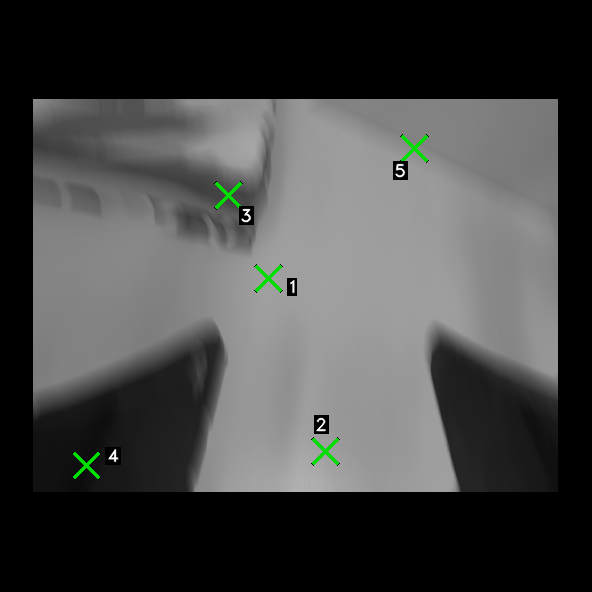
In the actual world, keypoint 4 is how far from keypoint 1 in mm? ~357 mm.
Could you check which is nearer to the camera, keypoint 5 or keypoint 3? Keypoint 3.
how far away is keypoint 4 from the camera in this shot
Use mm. ~70 mm.
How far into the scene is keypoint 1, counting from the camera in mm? ~422 mm.
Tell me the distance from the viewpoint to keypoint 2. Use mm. ~368 mm.
